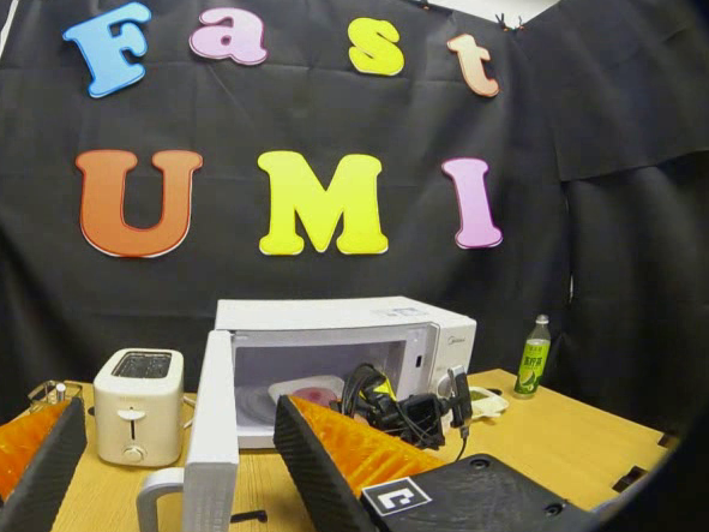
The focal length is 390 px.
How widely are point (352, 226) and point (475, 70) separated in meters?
0.830

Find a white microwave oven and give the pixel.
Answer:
(348,353)

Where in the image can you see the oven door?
(208,461)

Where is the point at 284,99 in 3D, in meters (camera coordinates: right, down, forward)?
(-0.155, -0.503, 0.932)

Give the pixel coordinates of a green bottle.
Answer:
(533, 356)

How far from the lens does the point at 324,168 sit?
3.141 ft

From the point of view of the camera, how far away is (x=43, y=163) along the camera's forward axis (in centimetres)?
64.3

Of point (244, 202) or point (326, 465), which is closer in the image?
point (326, 465)

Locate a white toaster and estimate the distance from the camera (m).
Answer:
(139, 389), 0.408 m

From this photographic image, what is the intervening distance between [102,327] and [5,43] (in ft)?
3.105

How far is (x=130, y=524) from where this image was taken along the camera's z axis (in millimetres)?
291

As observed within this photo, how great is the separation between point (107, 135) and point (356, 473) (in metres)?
0.967

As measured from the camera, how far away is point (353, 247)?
987mm

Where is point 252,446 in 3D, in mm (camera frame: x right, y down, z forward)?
(-129, 320, 527)

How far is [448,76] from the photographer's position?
1.114 m

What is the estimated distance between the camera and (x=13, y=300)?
24.50 inches

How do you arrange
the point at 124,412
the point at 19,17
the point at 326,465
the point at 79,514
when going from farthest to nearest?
1. the point at 19,17
2. the point at 124,412
3. the point at 79,514
4. the point at 326,465

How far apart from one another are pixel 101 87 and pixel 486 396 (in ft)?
4.145

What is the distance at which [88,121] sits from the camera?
709 mm

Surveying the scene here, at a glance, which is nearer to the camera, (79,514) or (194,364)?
(79,514)

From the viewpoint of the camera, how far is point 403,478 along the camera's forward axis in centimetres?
8.8
